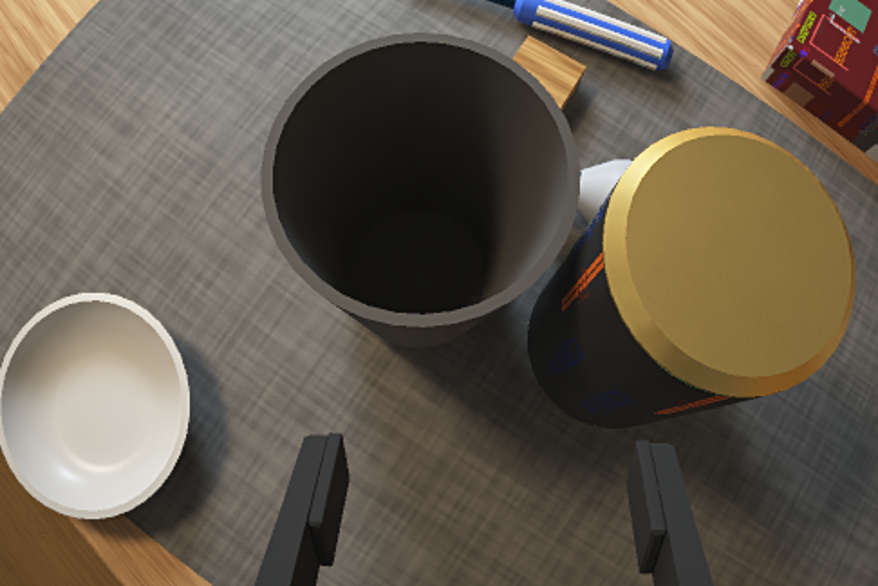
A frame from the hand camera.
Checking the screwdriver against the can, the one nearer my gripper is the can.
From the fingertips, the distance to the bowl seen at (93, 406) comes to 20.1 centimetres.
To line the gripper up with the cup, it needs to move 2.8 centimetres to the left.
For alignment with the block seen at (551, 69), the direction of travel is right.
